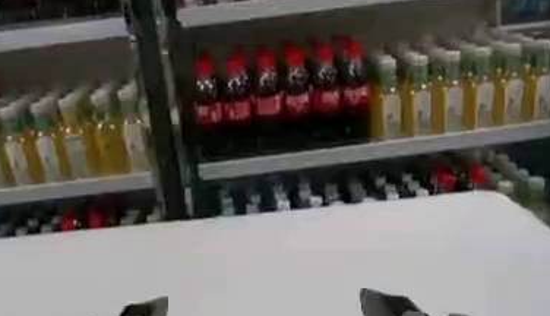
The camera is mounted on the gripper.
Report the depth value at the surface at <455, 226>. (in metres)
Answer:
About 0.588 metres
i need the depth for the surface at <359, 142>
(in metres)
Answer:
About 1.195 metres
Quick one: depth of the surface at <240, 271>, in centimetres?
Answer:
About 52.4 centimetres
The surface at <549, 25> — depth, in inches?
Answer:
About 48.6 inches
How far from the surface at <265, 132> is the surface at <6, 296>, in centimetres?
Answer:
About 77.0 centimetres
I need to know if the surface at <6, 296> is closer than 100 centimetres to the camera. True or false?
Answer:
True
